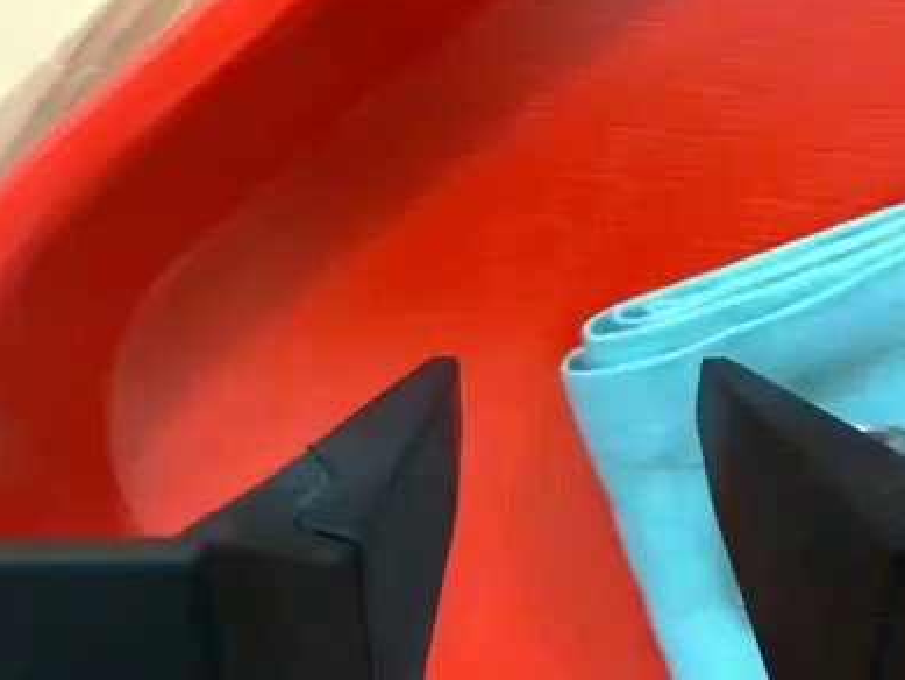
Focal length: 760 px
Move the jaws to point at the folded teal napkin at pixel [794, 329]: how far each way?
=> Right by 0.035 metres, up by 0.003 metres
